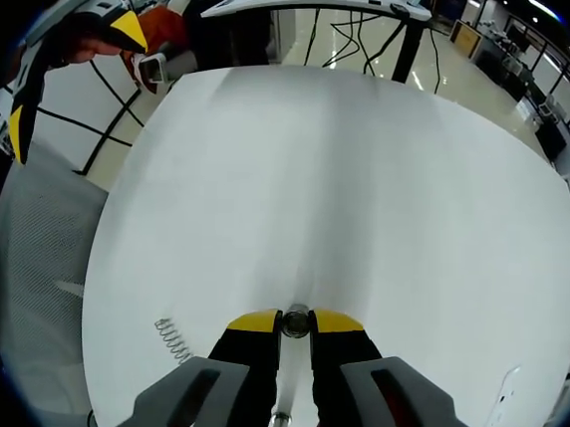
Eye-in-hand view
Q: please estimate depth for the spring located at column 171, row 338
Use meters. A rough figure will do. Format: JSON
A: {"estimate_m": 0.15}
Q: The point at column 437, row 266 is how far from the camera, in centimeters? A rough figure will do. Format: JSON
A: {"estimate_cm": 16}
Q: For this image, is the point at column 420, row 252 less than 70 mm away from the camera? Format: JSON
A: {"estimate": false}
